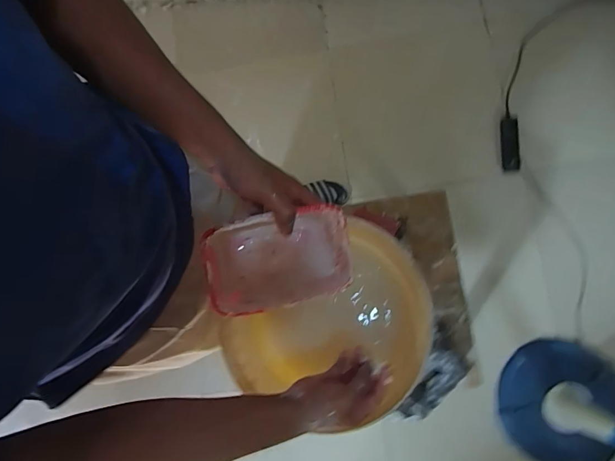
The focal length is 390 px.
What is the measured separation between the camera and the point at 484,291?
1.311 metres

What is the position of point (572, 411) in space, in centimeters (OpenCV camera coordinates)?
(74.9, 51.1, 107.5)

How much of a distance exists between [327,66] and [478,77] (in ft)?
1.864

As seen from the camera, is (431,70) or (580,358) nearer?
(580,358)

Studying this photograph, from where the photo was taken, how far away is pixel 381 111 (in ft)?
4.827

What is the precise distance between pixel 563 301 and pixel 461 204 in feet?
1.554

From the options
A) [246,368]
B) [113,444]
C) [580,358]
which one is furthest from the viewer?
[580,358]

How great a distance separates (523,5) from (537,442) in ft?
4.791

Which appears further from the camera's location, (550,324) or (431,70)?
(431,70)

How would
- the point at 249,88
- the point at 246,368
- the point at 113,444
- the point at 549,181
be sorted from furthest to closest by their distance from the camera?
the point at 249,88
the point at 549,181
the point at 246,368
the point at 113,444

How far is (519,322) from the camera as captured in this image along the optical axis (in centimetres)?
130.1

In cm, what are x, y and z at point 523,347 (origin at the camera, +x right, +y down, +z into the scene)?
(71.6, 38.8, 126.7)

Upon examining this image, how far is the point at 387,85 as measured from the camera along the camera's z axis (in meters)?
1.477

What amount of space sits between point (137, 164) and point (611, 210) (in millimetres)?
1541

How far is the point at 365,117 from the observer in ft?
4.860

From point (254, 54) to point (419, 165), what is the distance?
80.1cm

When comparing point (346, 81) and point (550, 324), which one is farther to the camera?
point (346, 81)

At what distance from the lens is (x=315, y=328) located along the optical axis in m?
0.868

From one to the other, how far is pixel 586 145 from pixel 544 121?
6.76 inches

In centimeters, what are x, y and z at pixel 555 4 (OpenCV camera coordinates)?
(85.4, -77.9, 131.4)

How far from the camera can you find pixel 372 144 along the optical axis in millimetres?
1454

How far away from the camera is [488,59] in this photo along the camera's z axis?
54.85 inches

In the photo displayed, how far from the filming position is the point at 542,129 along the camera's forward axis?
1387 millimetres
